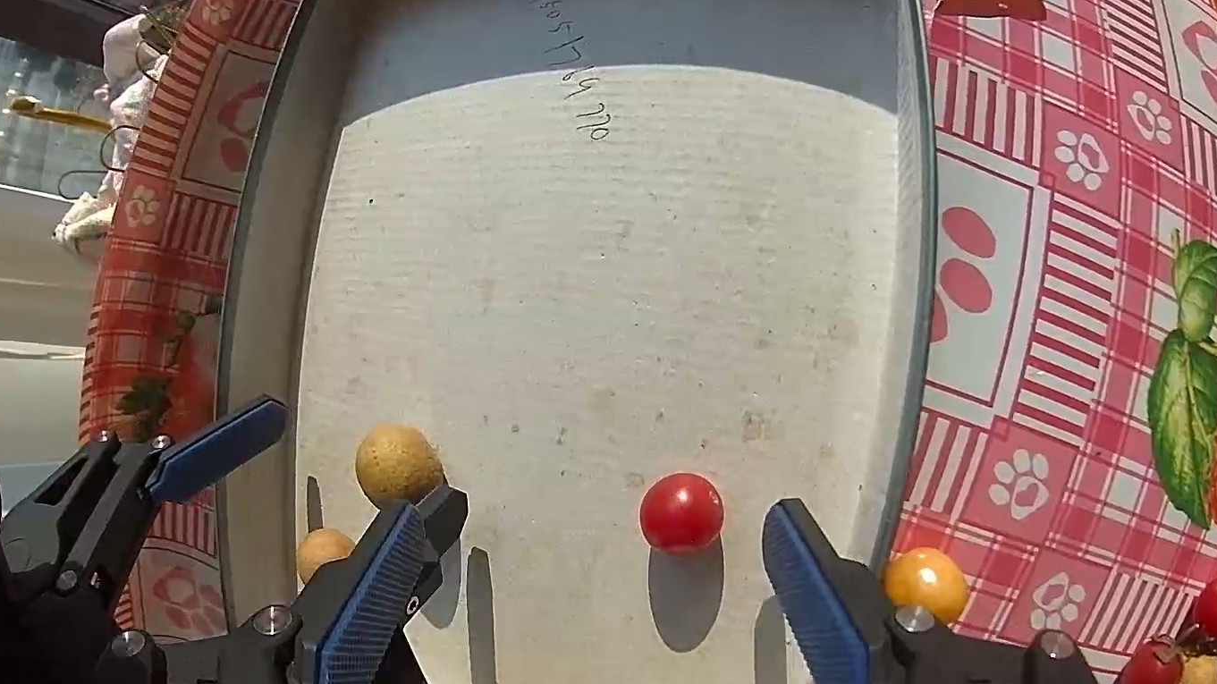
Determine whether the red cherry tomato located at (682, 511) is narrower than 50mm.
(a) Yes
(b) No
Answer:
(a) Yes
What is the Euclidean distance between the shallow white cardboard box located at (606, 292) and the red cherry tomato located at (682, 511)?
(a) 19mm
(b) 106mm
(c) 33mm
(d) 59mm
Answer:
(d) 59mm
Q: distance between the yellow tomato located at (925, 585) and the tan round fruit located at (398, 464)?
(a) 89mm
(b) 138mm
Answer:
(b) 138mm
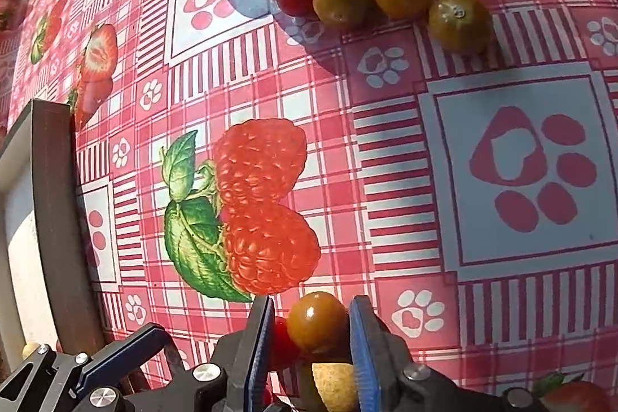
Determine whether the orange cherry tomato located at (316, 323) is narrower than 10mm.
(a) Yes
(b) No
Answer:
(b) No
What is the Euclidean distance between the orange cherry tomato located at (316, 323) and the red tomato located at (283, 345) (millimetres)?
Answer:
21mm
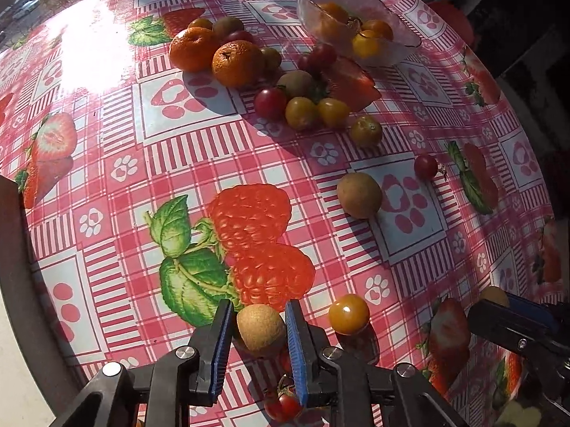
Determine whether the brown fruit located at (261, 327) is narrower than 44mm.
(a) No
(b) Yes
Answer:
(b) Yes
